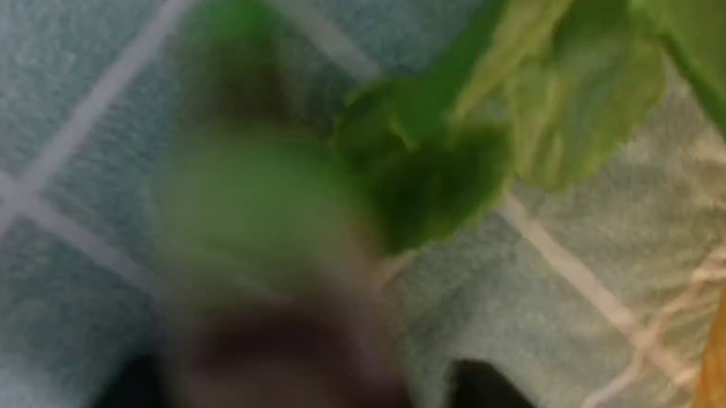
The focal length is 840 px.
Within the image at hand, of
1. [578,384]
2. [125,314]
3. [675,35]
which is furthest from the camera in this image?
[578,384]

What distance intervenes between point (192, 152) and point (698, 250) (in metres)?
0.09

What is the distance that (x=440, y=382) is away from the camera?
135 millimetres

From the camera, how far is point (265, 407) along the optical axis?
0.308 ft

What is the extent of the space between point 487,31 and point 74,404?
0.248ft

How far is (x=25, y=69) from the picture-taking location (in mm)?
98

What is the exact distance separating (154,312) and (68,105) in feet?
0.10

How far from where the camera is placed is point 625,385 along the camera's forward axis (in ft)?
0.49

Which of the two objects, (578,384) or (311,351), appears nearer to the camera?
(311,351)

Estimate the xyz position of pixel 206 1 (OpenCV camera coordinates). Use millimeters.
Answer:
(-19, -25, 103)

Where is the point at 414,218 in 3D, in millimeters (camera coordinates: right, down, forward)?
(7, 2, 120)

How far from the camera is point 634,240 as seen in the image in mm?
140

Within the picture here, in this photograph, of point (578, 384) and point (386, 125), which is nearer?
point (386, 125)

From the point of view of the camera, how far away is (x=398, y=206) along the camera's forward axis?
118 millimetres

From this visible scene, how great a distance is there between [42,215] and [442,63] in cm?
5.6

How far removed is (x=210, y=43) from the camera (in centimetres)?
10.3

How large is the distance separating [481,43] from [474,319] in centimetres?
4.5

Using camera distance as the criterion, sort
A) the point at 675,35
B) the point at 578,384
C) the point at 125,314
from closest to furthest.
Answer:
the point at 675,35 < the point at 125,314 < the point at 578,384

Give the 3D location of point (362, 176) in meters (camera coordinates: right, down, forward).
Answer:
(0.000, -0.004, 0.115)

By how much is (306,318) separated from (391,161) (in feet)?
0.10

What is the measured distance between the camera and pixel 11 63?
0.10 metres

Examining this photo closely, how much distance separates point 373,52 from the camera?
0.11m
